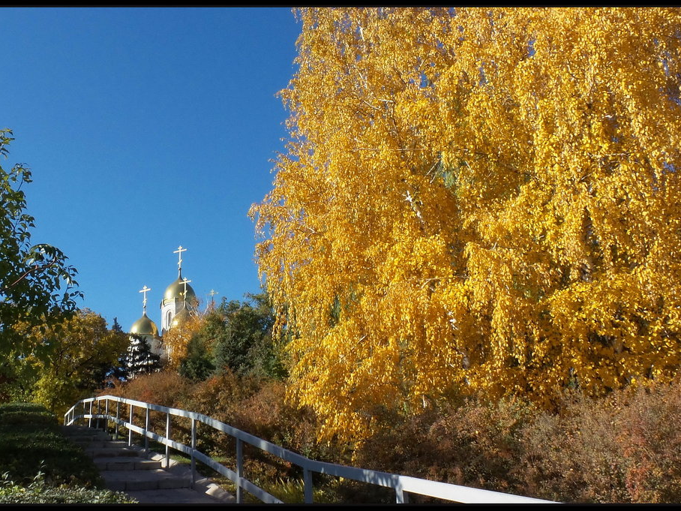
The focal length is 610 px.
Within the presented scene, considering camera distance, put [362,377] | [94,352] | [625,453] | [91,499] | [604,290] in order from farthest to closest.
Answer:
1. [94,352]
2. [362,377]
3. [604,290]
4. [625,453]
5. [91,499]

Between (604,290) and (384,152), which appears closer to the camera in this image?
(604,290)

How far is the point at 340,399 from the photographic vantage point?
410 inches

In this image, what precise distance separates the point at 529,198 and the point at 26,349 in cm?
738

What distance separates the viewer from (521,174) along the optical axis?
11.3 meters

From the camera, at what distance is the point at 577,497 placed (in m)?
6.87

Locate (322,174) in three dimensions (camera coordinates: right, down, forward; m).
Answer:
(-0.42, -1.82, 13.66)

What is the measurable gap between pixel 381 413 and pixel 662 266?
15.9 ft

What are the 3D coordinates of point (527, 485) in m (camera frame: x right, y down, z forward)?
(2.20, 2.71, 7.33)

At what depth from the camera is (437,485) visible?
4208mm

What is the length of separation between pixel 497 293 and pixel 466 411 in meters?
1.77

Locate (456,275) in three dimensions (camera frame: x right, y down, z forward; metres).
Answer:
(1.95, 0.33, 10.43)

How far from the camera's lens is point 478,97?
10450mm

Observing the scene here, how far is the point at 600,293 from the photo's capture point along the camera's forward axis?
859 centimetres

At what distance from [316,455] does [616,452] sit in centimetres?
606

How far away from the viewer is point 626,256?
9958 millimetres

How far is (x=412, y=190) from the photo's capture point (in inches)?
460

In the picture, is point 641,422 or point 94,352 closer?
point 641,422

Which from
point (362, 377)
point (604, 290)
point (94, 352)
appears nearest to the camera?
point (604, 290)

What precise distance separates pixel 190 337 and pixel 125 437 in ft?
84.0

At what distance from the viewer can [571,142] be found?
31.4ft

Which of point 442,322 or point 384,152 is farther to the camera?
point 384,152

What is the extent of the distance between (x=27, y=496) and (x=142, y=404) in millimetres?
6808
